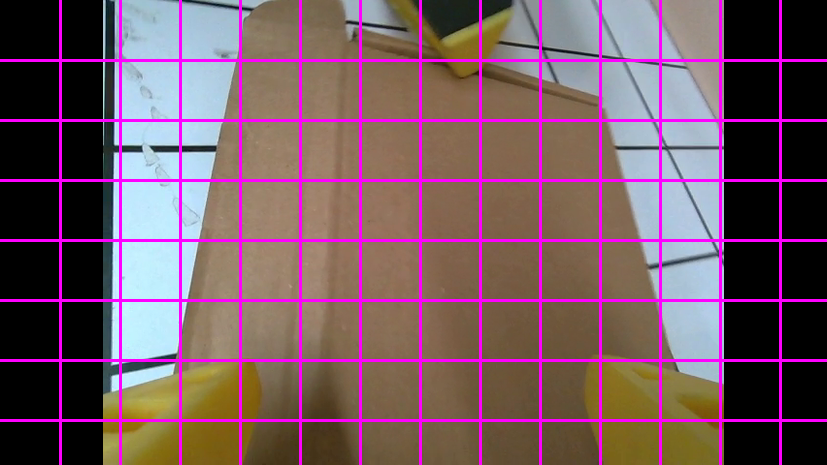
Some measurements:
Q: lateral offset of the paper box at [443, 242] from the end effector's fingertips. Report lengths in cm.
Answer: 1.0 centimeters right
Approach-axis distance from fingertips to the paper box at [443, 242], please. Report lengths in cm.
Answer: about 7.7 centimeters
